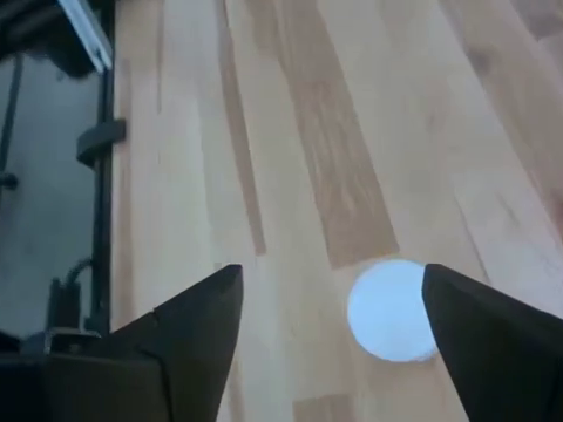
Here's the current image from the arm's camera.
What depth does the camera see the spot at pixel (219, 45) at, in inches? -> ~15.0 in.
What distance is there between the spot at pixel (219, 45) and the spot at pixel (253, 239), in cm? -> ~21.2 cm.
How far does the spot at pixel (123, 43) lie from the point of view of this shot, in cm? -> ~44.6 cm.
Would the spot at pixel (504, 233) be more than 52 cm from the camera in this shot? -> No.
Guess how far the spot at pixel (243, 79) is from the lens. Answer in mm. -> ~350 mm.
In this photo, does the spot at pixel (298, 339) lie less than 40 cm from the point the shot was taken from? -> Yes.
